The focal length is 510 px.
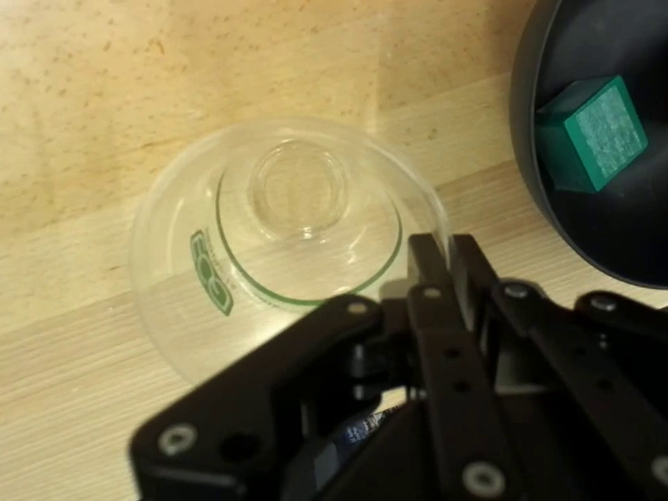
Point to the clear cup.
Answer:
(211, 271)

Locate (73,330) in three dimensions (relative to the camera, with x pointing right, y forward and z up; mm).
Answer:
(-130, 266, -40)

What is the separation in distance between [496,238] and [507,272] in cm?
2.3

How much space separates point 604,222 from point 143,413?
0.266 metres

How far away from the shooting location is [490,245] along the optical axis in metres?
0.276

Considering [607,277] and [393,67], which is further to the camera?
[607,277]

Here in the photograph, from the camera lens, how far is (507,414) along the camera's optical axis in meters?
0.086

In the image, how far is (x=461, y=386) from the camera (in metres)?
0.086

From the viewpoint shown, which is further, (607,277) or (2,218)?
(607,277)

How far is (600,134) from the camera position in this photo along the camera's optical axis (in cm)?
22.6

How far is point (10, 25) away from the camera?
0.715 feet

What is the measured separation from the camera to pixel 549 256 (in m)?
0.281

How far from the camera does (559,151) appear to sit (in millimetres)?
234

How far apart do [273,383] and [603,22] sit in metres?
0.242

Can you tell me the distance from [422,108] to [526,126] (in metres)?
0.067

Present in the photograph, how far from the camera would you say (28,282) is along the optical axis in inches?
10.05

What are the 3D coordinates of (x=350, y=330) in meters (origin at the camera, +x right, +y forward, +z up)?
(0.004, 0.111, -0.017)

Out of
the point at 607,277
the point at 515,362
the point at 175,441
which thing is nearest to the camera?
the point at 175,441
